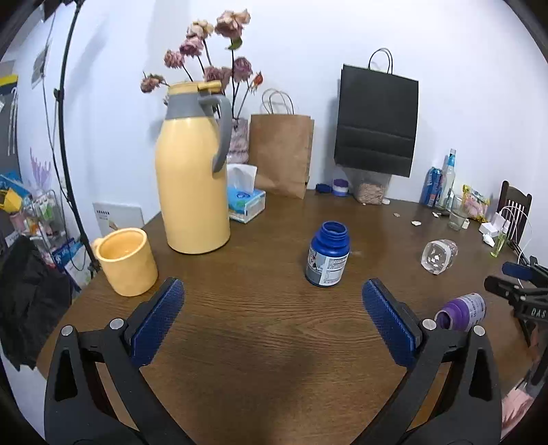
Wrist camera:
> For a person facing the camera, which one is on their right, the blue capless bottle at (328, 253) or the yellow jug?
the yellow jug
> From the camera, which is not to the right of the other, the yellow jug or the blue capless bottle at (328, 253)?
the yellow jug
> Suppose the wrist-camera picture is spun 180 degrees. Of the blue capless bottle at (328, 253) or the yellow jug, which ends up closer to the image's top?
the blue capless bottle
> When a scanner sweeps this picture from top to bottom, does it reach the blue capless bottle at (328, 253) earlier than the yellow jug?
no
